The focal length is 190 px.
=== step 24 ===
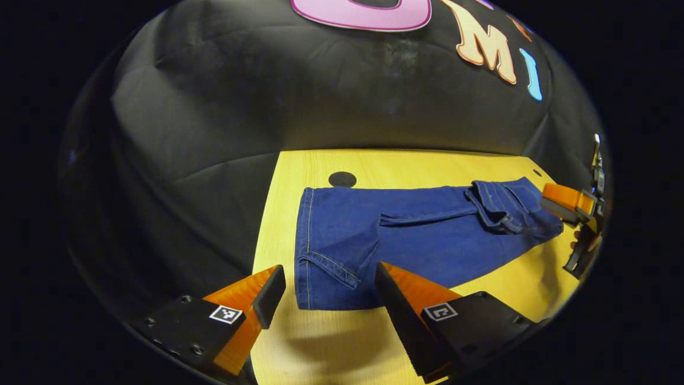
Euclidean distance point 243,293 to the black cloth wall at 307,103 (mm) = 369
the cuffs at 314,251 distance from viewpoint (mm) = 234
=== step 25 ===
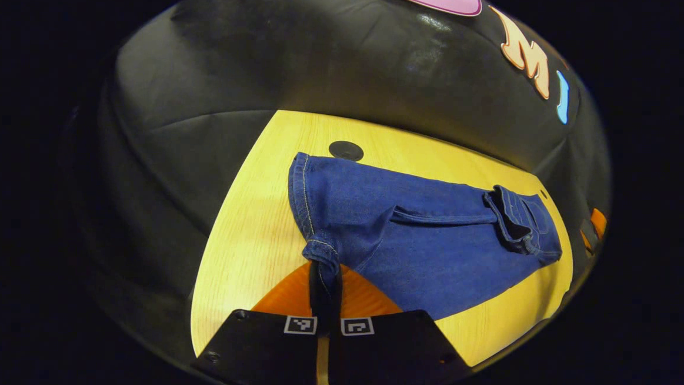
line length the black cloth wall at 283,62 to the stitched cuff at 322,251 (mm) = 321
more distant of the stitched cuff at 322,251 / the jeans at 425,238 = jeans
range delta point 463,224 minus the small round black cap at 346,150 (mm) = -73
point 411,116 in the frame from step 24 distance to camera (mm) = 392
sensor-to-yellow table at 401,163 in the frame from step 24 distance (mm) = 436
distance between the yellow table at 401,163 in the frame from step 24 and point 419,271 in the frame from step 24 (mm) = 301
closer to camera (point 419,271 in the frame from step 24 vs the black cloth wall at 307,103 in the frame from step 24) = point 419,271 in the frame from step 24
